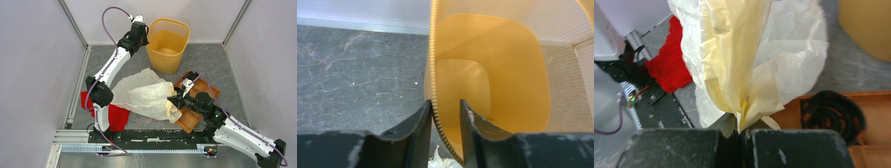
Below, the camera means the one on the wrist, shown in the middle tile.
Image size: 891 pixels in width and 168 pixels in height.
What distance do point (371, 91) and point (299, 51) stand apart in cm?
19.4

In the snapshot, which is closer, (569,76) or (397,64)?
(397,64)

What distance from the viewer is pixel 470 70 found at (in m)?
0.398

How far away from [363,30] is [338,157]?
1.544ft

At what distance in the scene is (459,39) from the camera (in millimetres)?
340

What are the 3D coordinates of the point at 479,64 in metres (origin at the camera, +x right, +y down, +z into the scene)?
(0.083, -0.054, 0.400)

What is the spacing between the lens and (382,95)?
39.4cm

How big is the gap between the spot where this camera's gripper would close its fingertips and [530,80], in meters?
0.228

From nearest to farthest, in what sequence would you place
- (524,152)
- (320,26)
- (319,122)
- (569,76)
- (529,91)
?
(524,152) < (529,91) < (319,122) < (320,26) < (569,76)

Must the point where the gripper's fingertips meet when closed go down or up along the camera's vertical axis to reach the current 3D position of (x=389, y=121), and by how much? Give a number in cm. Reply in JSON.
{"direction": "down", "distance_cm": 7.7}

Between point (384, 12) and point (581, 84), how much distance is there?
72.8cm

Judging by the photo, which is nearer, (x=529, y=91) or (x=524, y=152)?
(x=524, y=152)

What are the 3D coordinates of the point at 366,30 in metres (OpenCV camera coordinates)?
(-0.228, -0.151, 0.418)

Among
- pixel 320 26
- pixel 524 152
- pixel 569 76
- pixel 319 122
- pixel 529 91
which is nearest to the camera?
pixel 524 152

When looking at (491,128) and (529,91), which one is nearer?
(491,128)

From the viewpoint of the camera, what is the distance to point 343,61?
388 mm

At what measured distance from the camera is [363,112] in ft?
1.229

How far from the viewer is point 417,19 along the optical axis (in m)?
0.430

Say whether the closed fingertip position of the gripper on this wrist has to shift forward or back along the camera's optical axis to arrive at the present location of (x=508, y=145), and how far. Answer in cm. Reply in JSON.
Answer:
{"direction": "back", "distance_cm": 11.8}

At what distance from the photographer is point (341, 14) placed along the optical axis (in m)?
0.388

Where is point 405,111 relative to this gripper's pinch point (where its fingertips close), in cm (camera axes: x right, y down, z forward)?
(-11.0, 5.3, 25.0)

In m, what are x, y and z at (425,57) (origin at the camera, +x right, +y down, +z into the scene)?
(-0.065, -0.079, 0.443)

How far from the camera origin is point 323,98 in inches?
14.18

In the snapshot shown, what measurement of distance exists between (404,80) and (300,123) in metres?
0.249

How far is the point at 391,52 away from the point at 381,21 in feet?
0.294

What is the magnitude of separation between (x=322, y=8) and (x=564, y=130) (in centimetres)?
79.6

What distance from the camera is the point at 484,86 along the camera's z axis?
1.301 feet
